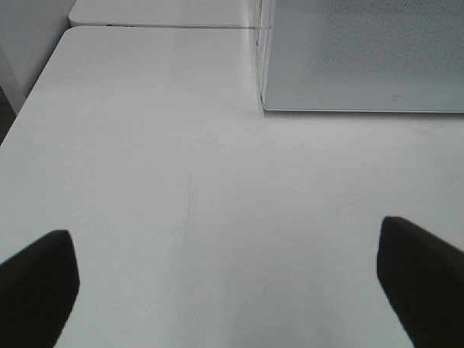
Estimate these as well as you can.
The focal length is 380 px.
The estimated depth of the microwave located at (369, 51) from the camera is 46.6 cm.
The picture puts the surface at (48, 175) at a depth of 48.0 cm.
Along the camera's viewing axis, the surface at (460, 53) is 46.6 cm out.
